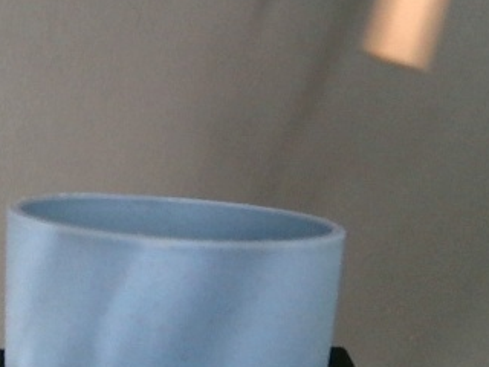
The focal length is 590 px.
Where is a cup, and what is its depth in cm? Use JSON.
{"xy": [170, 320], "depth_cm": 10.7}
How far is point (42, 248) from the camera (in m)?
0.115
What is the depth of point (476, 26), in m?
0.450
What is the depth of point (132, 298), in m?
0.107
